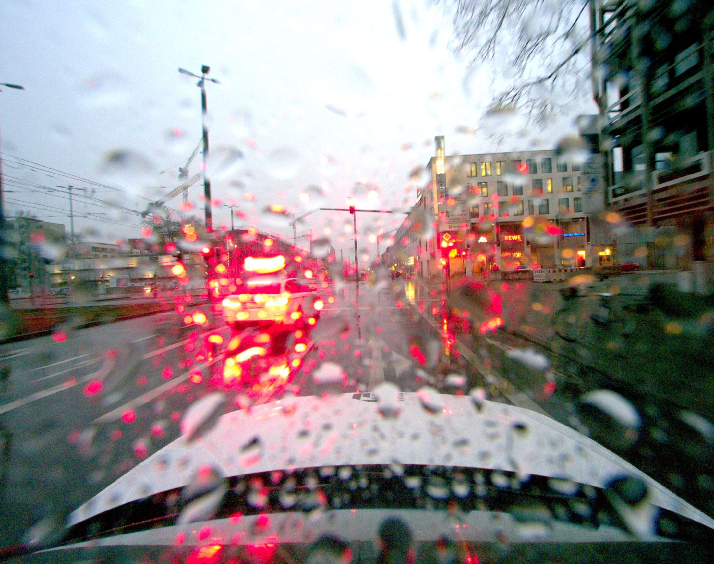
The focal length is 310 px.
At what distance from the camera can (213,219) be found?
20.5m

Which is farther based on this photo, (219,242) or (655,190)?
(219,242)

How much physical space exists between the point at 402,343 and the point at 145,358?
61.4m

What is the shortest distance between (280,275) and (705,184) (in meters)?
15.6

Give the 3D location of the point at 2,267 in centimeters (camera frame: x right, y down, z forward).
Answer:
(-2216, -94, 2094)

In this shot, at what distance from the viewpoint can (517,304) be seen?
37.3ft

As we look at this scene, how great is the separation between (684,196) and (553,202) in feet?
150

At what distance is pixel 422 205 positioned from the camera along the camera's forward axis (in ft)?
65.9

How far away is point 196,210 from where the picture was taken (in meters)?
20.2

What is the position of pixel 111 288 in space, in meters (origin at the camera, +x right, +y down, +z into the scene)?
(-49.67, 1.16, 66.85)

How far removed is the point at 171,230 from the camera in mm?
19853

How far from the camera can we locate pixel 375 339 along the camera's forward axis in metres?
7.39

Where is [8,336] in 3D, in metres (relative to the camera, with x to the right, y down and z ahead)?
(-9.14, 1.40, 8.83)

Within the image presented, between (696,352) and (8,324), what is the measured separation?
18295mm

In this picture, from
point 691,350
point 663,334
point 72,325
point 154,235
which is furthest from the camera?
point 154,235

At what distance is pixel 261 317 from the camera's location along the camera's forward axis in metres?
7.97

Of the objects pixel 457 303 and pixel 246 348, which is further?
pixel 457 303

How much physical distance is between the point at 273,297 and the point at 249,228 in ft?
48.4

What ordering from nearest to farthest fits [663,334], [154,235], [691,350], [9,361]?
[691,350] → [663,334] → [9,361] → [154,235]

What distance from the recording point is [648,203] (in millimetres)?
13223

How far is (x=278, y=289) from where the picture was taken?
8149 millimetres

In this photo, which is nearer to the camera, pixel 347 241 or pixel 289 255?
pixel 289 255

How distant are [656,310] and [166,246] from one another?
2317 centimetres
